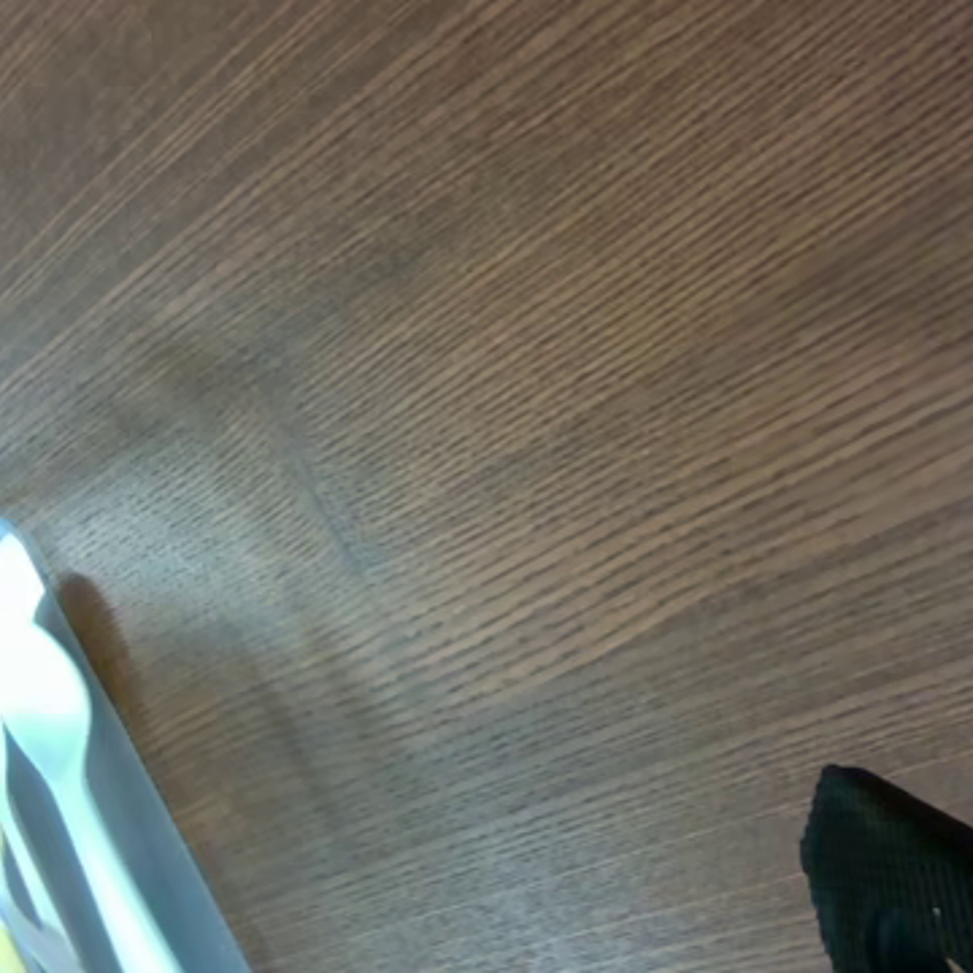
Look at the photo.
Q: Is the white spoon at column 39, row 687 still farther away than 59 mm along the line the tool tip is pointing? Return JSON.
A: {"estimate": true}
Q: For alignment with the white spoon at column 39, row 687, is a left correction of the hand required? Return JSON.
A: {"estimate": true}
